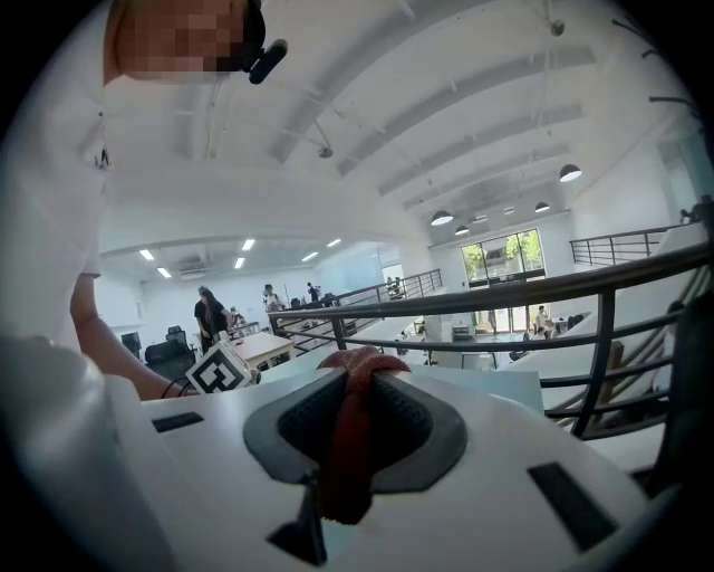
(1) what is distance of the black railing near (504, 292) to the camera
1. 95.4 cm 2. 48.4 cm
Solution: 2.
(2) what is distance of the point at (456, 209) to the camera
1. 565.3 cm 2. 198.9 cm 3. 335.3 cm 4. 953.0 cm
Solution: 1.
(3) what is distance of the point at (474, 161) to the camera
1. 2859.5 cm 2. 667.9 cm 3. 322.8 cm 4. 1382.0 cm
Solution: 3.
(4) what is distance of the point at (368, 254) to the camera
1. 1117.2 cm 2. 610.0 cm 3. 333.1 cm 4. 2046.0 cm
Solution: 2.
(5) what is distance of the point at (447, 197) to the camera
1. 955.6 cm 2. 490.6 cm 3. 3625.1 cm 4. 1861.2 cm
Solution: 2.
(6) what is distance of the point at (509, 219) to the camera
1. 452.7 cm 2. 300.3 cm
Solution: 1.
